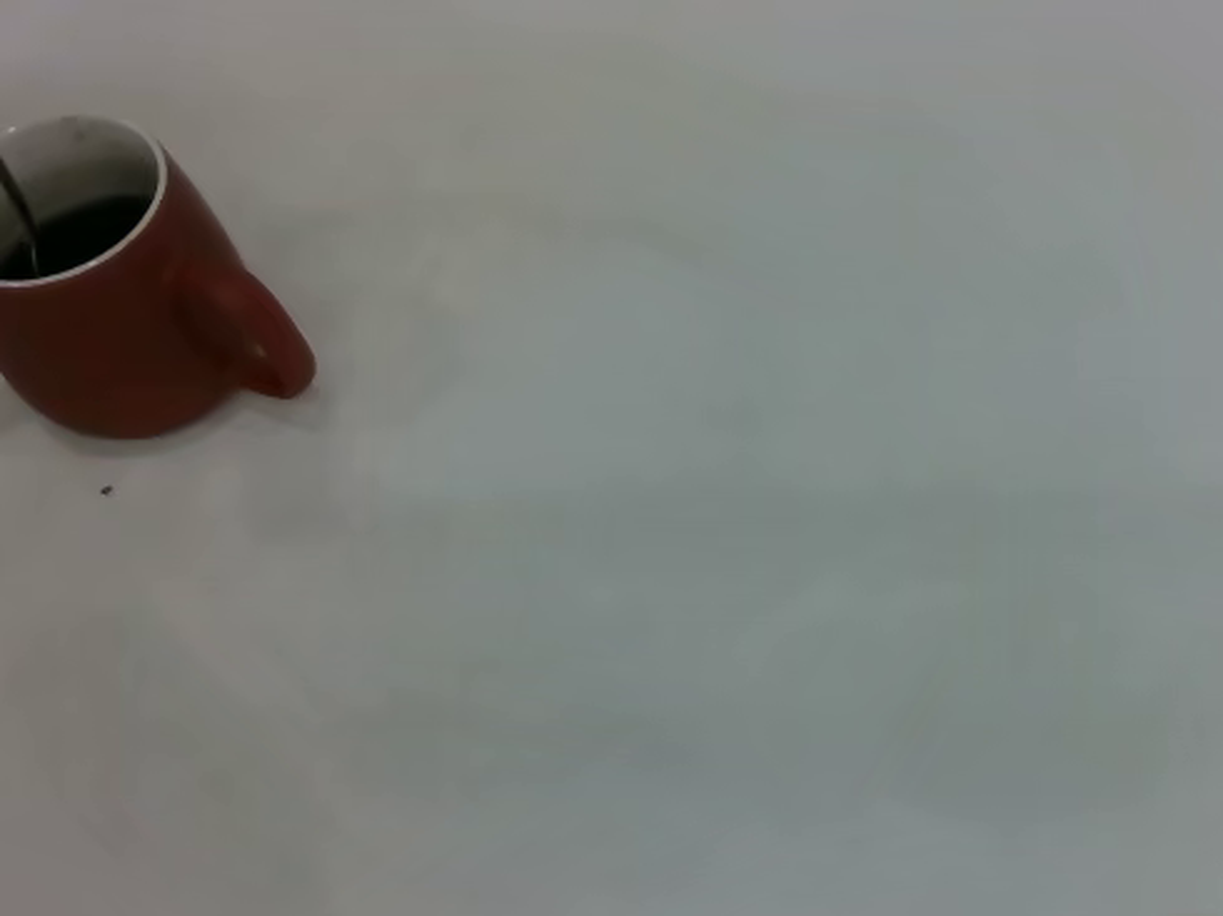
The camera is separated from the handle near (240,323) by 53.6 centimeters.
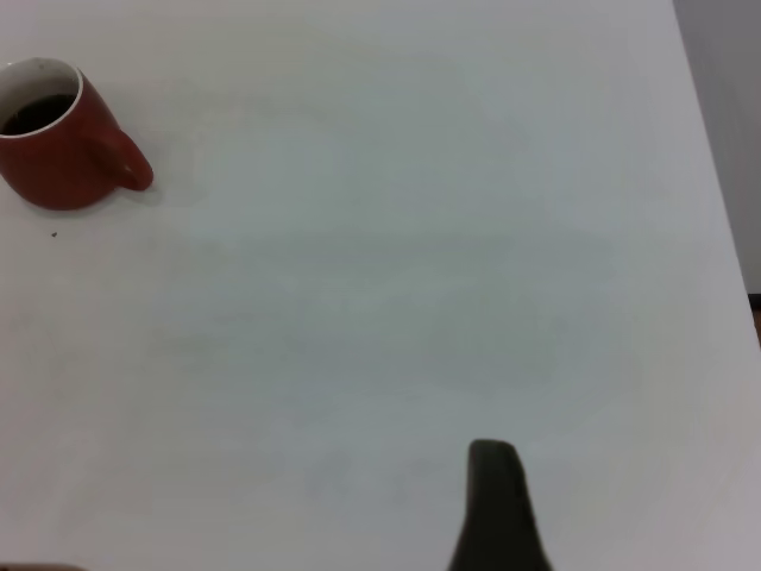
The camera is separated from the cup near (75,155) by 53.5 centimeters.
